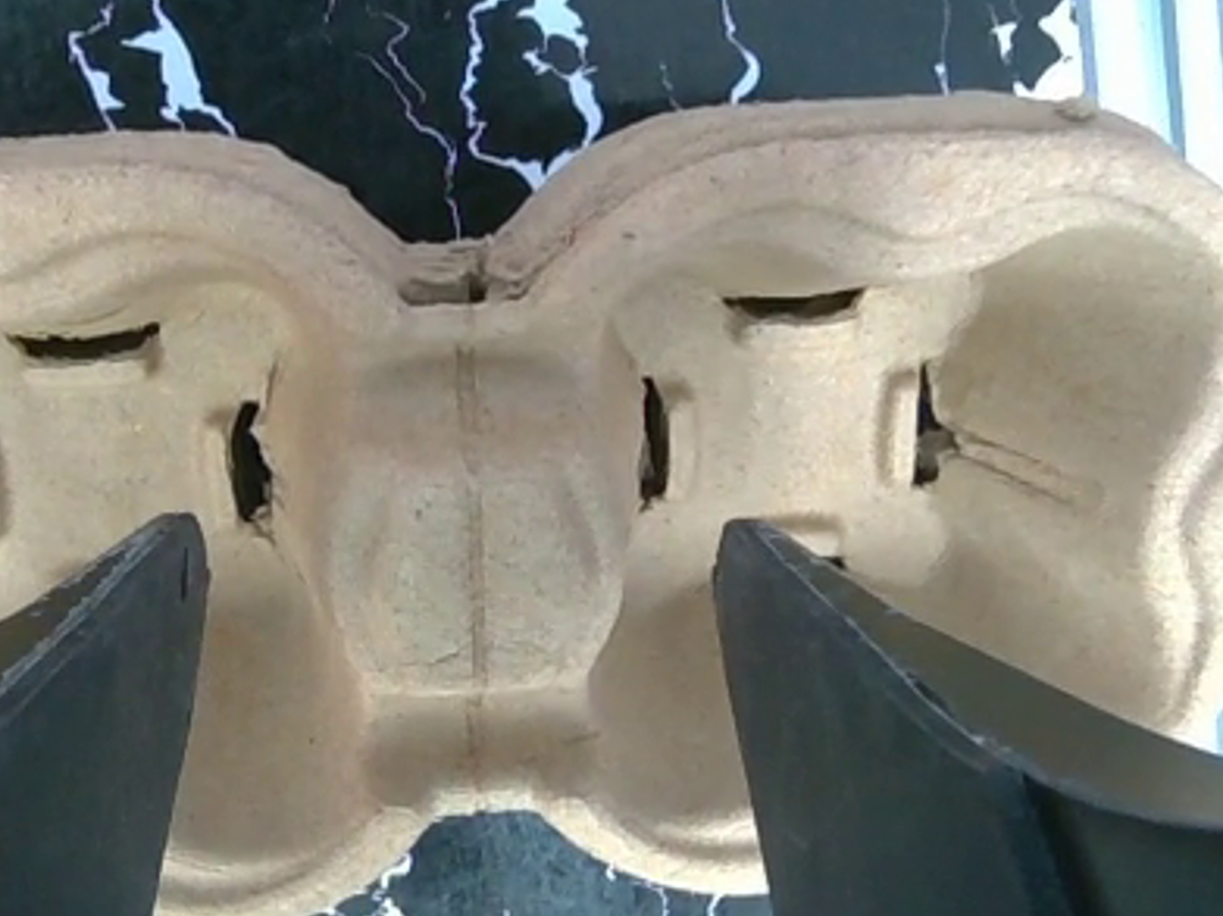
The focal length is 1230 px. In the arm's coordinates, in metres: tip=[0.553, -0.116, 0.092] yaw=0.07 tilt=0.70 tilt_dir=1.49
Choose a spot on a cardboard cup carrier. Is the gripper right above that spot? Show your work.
Cardboard cup carrier: at (430, 498)
Where the gripper would land: (455, 538)
Gap right in the image: about -0.003 m
Gap up in the image: about 0.006 m
Image right, in the arm's axes = (cos(yaw), sin(yaw)) = (cos(0.07), sin(0.07)) = (0.998, 0.070)
Image up, in the arm's axes = (-sin(yaw), cos(yaw)) = (-0.070, 0.998)
Move = gap right * image right + gap up * image up = -0.003 * (0.998, 0.070) + 0.006 * (-0.070, 0.998) = (-0.003, 0.006) m
Target = tip + move = (0.553, -0.116) + (-0.003, 0.006) = (0.550, -0.110) m
Distance to move = sqrt((-0.003)^2 + 0.006^2) = 0.007 m
Lined up (within 0.02 m)? 0.007 < 0.02, so yes
